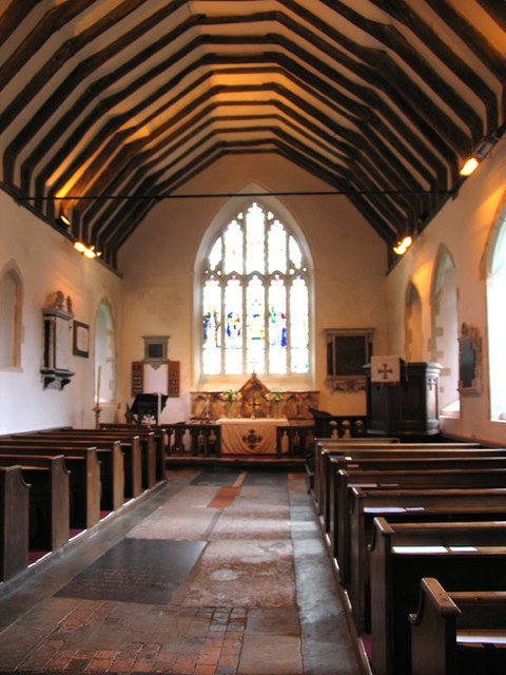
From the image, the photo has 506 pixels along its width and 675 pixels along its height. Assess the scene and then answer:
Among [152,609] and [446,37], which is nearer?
[152,609]

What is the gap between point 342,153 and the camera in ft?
36.3

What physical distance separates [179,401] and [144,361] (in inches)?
49.6

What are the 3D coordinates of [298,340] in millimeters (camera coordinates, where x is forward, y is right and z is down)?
(13469, 1107, 64)

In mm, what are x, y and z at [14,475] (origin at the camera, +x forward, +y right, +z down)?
(3809, -1631, 939)

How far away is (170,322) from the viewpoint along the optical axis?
43.3 feet

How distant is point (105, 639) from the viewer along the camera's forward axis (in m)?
2.98

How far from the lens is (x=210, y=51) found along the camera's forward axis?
9359 millimetres

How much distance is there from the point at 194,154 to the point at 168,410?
583 cm

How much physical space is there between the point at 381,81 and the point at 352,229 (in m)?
5.55

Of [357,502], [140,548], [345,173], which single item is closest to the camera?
[357,502]

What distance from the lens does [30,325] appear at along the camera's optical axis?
8445 millimetres

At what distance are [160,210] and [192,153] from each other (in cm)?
169

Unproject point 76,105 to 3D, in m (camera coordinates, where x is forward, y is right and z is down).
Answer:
(8.22, -2.60, -3.41)

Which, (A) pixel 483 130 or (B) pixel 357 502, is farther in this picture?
(A) pixel 483 130

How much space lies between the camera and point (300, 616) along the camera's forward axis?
3.34 meters

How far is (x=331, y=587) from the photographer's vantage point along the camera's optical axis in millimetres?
3770

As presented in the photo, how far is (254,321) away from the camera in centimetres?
1360

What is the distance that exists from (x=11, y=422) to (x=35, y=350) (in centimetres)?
127

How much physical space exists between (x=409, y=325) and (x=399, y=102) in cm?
461

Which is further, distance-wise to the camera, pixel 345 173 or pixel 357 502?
pixel 345 173

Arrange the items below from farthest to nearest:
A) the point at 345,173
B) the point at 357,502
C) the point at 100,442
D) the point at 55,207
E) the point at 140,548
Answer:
the point at 345,173, the point at 55,207, the point at 100,442, the point at 140,548, the point at 357,502

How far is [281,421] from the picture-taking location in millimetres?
10805
